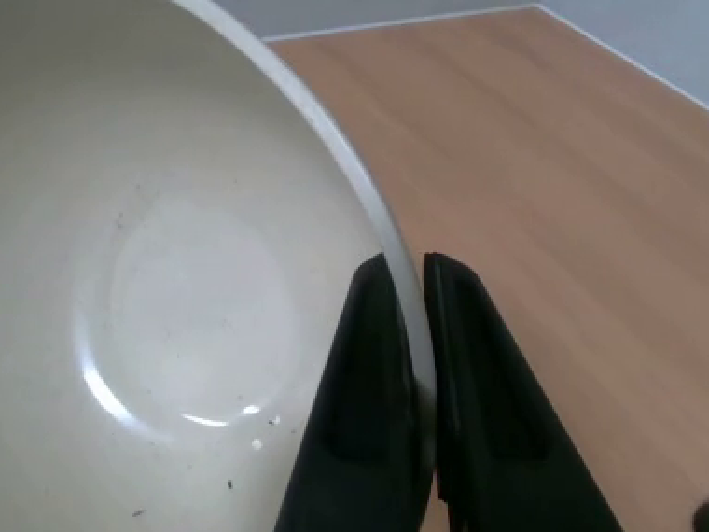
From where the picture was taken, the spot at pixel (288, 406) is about 16.4 centimeters away.
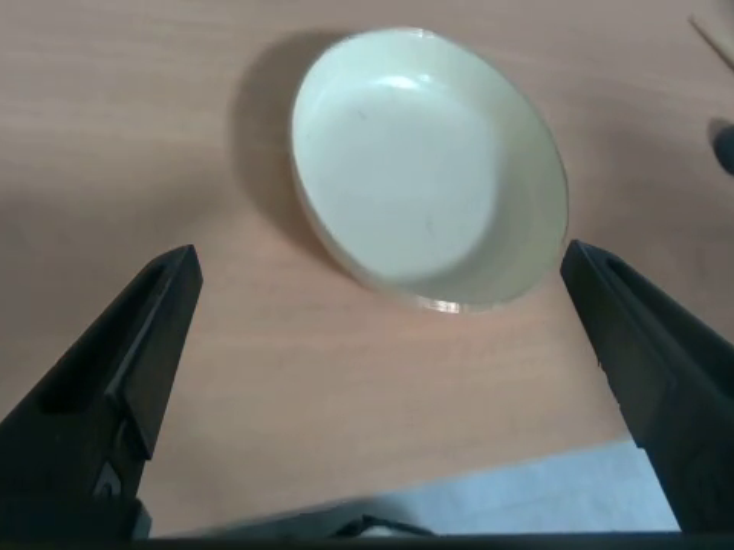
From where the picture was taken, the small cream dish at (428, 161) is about 25.4 centimeters away.
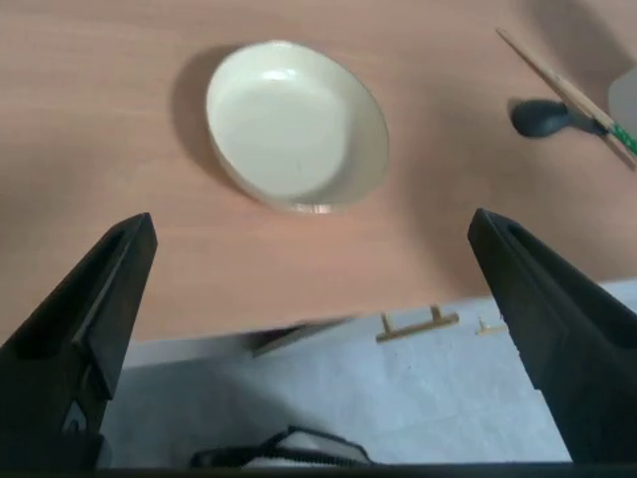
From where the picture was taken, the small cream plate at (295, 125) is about 33.7 centimeters away.
